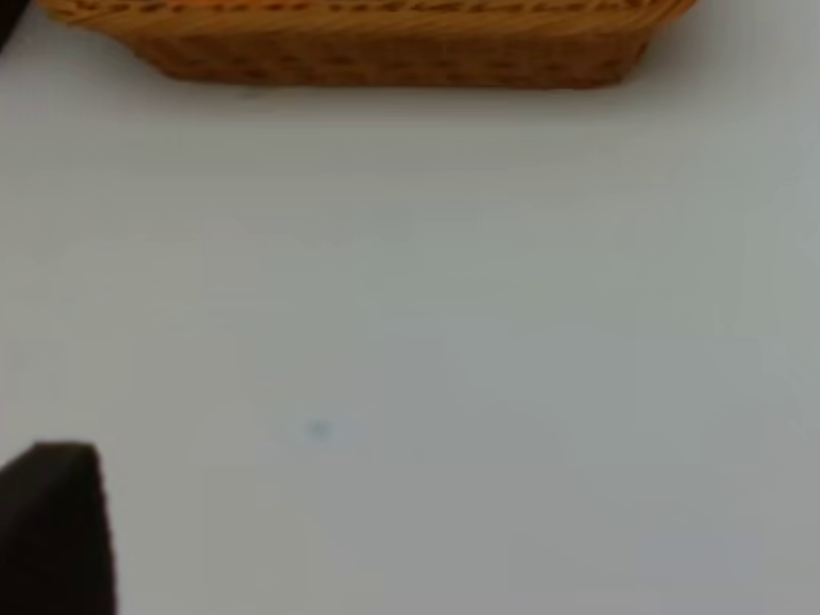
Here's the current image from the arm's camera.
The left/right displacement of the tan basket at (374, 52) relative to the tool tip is 6.2 centimetres left.
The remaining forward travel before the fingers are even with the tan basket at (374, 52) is 41.4 centimetres.
